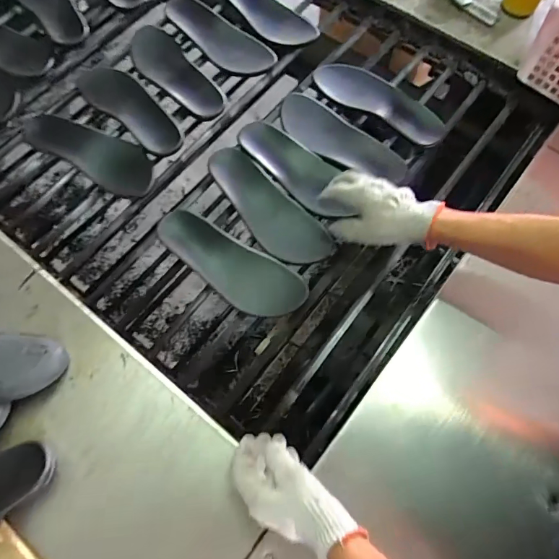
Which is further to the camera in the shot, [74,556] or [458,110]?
[458,110]

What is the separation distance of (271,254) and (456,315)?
0.29m

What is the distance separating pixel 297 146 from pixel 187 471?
1.682 feet

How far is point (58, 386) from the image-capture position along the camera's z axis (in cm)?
54.9

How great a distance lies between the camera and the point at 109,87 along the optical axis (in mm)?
753

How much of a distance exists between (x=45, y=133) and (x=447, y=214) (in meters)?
0.65

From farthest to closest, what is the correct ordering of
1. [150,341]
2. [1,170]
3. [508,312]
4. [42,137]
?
[150,341] → [1,170] → [42,137] → [508,312]

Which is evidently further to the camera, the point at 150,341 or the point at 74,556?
the point at 150,341

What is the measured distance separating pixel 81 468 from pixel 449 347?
52.5 centimetres

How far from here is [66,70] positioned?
78.1cm

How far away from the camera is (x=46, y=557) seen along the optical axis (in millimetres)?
485

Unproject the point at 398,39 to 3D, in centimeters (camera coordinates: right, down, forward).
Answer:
(23.2, -47.0, 82.1)

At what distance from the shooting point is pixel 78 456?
52.2cm

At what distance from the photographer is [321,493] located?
0.42 meters

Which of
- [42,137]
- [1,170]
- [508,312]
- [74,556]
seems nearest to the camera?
[74,556]

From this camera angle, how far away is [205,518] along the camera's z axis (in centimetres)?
51.5

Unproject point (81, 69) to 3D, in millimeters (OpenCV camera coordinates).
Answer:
(-373, -395, 790)

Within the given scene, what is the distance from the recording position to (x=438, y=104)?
79.3 cm

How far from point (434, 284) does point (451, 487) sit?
0.40m

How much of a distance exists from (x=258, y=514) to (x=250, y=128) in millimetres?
572

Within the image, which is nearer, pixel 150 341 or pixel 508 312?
pixel 508 312

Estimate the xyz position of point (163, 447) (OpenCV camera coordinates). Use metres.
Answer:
(-0.149, 0.216, 0.539)

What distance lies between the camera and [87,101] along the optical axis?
74.7 centimetres
